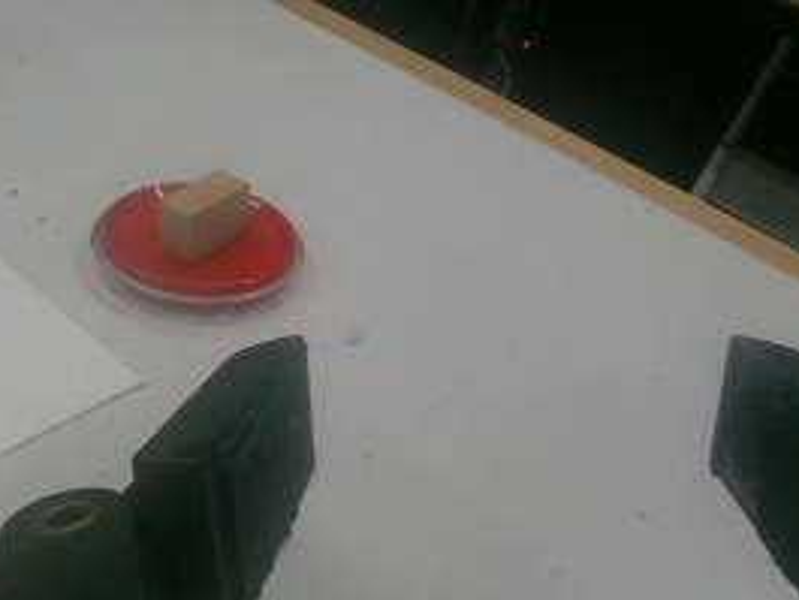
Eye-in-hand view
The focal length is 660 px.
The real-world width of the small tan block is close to 2.4 centimeters.
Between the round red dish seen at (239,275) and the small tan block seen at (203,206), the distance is 2.8 centimeters.
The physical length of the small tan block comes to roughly 3.7 centimeters.
